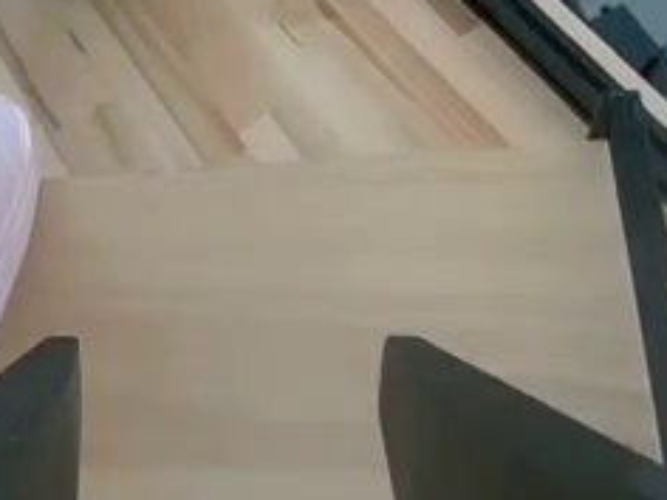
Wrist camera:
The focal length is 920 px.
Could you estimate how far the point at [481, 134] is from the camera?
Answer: The camera's distance to the point at [481, 134] comes out to 53.2 cm.
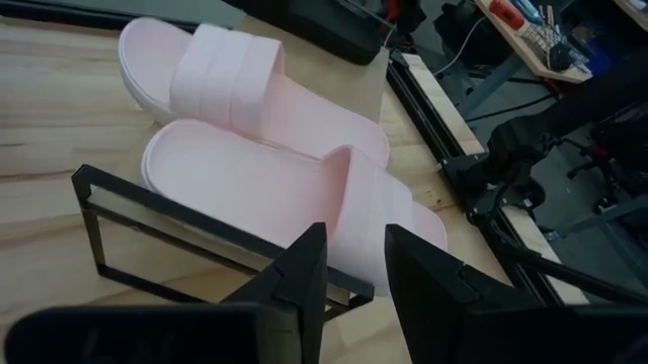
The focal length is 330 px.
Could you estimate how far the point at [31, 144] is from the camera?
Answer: The camera's distance to the point at [31, 144] comes out to 35.2 cm.
